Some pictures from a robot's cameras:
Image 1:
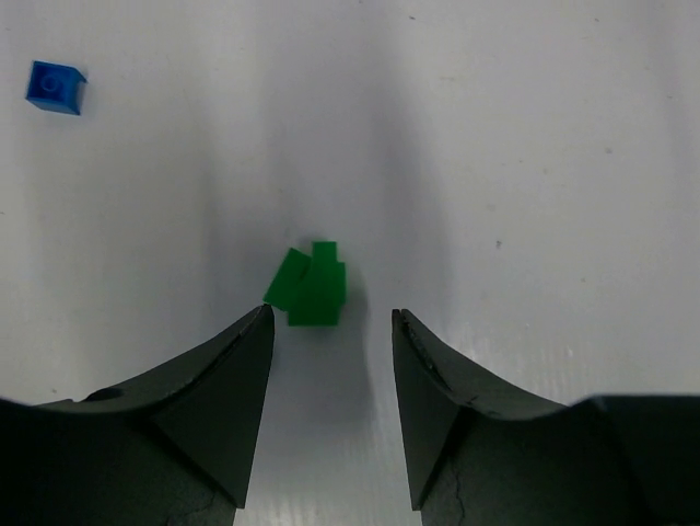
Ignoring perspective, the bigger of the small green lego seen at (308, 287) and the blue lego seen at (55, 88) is the small green lego.
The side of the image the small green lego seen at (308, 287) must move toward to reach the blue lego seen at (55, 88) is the left.
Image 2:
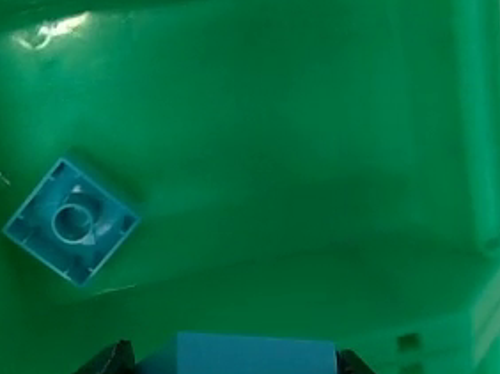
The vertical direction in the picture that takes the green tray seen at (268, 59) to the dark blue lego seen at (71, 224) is down.
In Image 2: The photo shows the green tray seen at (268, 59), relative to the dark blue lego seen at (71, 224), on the right.
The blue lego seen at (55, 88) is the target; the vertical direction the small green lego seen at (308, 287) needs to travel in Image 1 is up.
